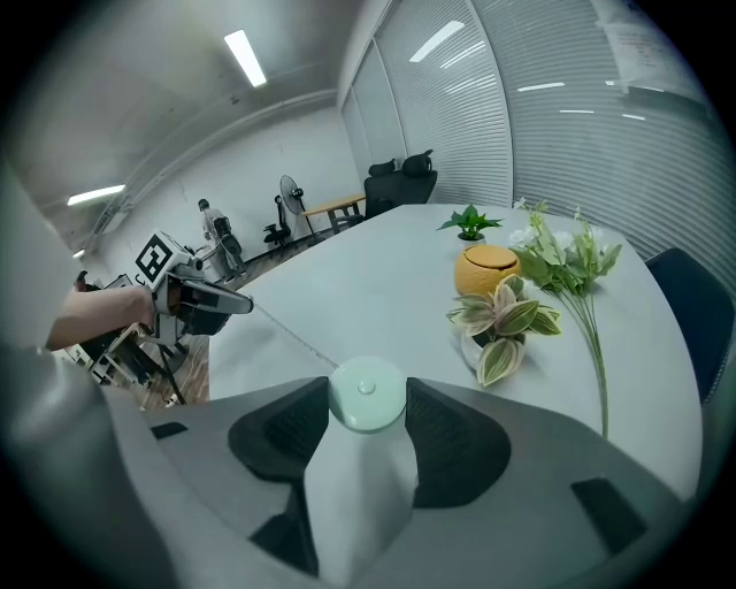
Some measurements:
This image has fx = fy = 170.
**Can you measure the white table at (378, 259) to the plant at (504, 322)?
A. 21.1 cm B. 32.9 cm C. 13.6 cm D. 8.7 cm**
B. 32.9 cm

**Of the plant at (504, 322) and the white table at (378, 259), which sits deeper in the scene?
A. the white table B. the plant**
A. the white table

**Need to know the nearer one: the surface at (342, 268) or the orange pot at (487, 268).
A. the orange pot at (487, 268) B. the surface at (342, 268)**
A. the orange pot at (487, 268)

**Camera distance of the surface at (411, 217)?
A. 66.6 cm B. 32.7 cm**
A. 66.6 cm

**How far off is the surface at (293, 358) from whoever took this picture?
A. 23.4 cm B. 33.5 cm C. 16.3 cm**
A. 23.4 cm

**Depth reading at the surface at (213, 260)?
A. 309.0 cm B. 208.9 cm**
A. 309.0 cm

